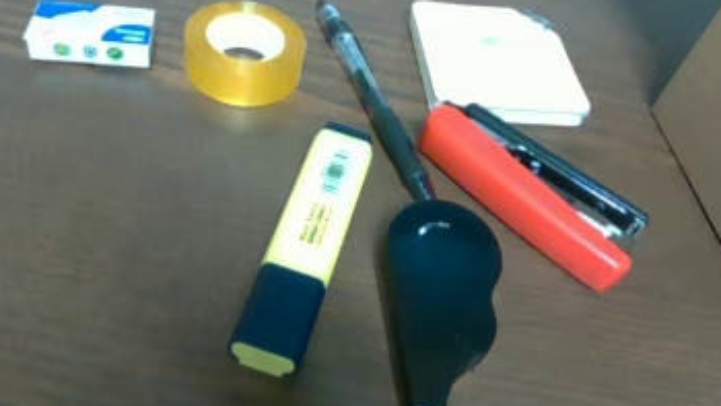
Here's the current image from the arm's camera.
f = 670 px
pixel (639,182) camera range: 327 mm
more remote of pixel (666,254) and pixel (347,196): pixel (666,254)
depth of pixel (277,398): 219 mm
